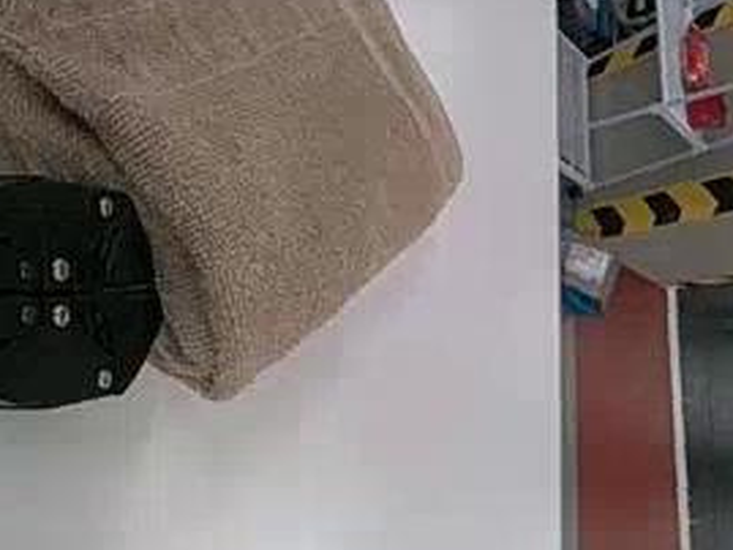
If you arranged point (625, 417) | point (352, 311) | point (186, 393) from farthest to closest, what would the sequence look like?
point (625, 417)
point (352, 311)
point (186, 393)

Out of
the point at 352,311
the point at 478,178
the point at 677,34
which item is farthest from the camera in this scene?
the point at 677,34

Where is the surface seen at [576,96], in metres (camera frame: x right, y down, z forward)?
(0.775, -0.659, 2.200)

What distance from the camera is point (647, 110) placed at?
5.480ft

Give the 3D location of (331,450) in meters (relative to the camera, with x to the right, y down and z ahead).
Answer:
(-0.016, 0.079, 0.264)

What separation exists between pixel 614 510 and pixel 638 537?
21.9 centimetres

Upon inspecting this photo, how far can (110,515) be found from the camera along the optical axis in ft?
0.647

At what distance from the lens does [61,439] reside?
19.3cm

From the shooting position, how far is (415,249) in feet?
1.074

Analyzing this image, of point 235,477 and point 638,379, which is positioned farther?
point 638,379

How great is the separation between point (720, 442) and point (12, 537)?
345.2 centimetres

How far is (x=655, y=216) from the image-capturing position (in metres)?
1.996

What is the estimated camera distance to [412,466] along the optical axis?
0.297 meters

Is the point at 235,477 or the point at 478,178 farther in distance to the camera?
the point at 478,178

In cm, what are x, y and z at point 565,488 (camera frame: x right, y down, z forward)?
(65.3, 70.4, 192.5)

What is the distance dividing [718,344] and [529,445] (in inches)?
130.11

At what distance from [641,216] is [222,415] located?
206.8 centimetres

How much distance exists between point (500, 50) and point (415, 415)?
0.269m

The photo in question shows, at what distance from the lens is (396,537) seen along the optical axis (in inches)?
11.06

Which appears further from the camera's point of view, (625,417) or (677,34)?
(625,417)

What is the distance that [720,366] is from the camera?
123.29 inches

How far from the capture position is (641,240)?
7.057ft

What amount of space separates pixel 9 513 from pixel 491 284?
0.276 m
